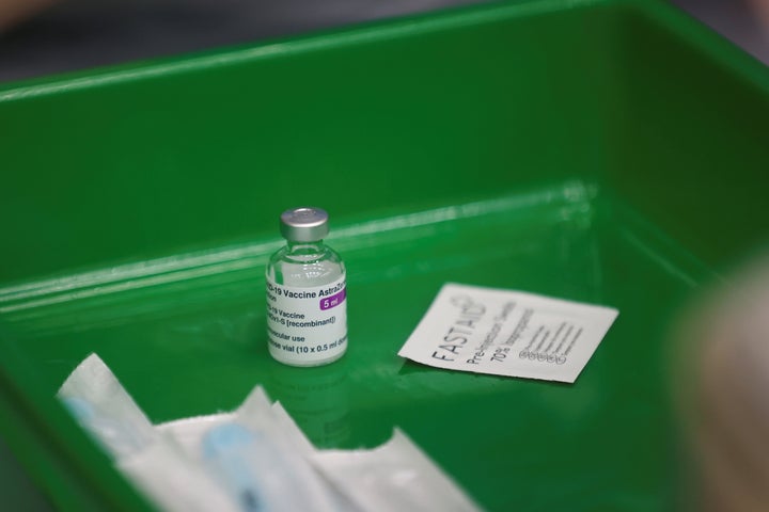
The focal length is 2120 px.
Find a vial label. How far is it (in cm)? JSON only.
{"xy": [307, 322], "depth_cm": 56.9}
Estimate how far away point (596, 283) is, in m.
0.621
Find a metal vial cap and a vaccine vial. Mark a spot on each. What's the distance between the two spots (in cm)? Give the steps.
Metal vial cap: pixel (304, 224), depth ≈ 56.1 cm
Vaccine vial: pixel (305, 293), depth ≈ 56.5 cm
Gap in the image plane ≈ 1.8 cm
Depth gap = 56.5 - 56.1 = 0.4 cm
Straight-line distance = √(gap in the image plane² + depth gap²) = √(1.8² + 0.4²) = 1.8 cm
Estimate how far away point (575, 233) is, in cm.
64.6
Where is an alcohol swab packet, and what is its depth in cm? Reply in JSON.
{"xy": [507, 334], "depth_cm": 59.4}
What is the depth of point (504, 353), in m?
0.585
